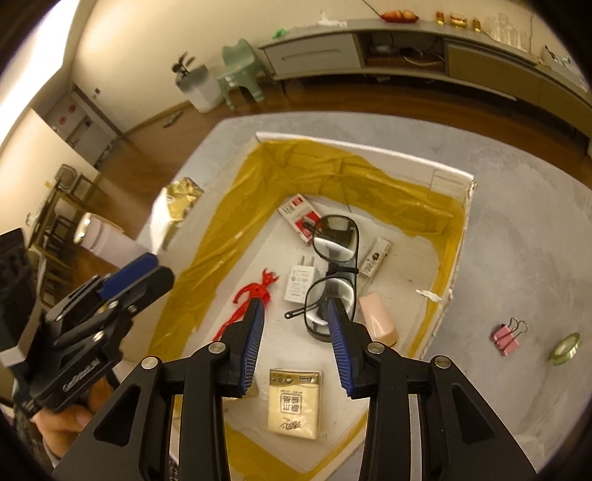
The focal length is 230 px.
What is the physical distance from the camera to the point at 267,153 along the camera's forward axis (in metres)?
0.25

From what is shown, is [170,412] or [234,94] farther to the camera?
[234,94]

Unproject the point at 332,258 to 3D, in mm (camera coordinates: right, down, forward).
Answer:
(43, 15, 247)

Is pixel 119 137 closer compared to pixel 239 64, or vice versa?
pixel 239 64

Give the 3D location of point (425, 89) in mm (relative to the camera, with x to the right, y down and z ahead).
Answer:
(798, -939, 965)

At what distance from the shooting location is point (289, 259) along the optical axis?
285mm

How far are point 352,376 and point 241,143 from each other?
0.49m

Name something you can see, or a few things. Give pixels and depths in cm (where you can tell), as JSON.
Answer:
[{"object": "white charger", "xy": [300, 284], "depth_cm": 24.3}, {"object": "tissue pack", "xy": [295, 403], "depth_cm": 18.2}, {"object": "white box", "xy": [453, 171], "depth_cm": 12.7}, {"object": "red-and-white packet", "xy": [300, 218], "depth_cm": 28.8}, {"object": "pink block", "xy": [379, 320], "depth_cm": 17.9}, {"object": "pink binder clip", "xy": [506, 337]}]

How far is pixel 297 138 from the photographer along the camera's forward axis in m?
0.20

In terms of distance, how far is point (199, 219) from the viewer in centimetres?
22.1

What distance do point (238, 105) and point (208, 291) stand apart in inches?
74.92

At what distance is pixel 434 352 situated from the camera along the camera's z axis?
0.585 ft

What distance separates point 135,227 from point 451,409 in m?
1.93

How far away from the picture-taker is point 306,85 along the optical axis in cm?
140.0

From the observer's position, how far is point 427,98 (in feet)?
3.07

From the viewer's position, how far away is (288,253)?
29.0 centimetres

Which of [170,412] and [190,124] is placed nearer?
[170,412]

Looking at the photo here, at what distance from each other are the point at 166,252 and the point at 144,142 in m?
3.24
